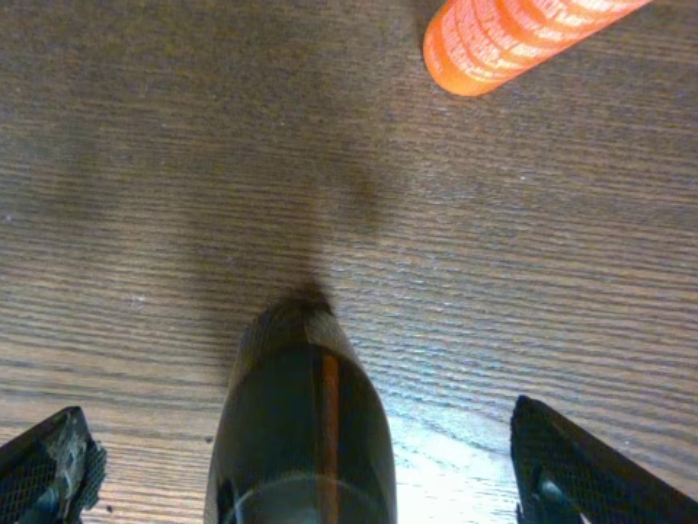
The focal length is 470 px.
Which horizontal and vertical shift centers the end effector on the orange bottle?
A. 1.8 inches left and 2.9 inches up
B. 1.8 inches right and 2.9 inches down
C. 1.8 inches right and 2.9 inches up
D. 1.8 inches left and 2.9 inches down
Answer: C
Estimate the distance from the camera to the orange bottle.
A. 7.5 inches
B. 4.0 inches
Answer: B
